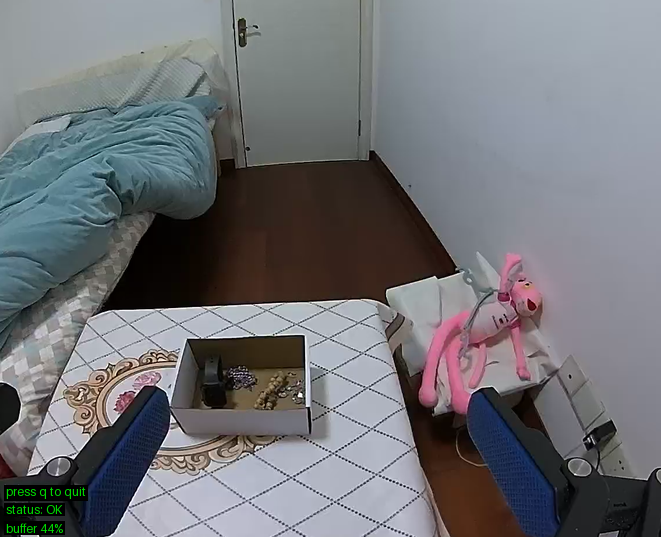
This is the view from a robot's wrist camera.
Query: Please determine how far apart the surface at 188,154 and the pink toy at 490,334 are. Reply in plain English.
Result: I get 1.27m.
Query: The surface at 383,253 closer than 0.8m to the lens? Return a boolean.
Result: False
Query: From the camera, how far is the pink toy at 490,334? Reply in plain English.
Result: It's about 0.86m away.
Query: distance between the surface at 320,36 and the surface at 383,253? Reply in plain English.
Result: Just about 1.46m.
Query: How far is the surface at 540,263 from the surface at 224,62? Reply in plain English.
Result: Close to 2.08m.
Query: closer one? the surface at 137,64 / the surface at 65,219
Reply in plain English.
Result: The surface at 65,219 is nearer.
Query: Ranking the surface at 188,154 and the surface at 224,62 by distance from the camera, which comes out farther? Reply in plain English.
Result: The surface at 224,62 sits farther back.
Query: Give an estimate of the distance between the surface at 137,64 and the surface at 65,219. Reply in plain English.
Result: roughly 1.75m
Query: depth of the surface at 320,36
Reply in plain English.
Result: Somewhere near 1.92m.
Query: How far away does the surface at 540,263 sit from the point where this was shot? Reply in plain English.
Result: 0.81m, roughly.
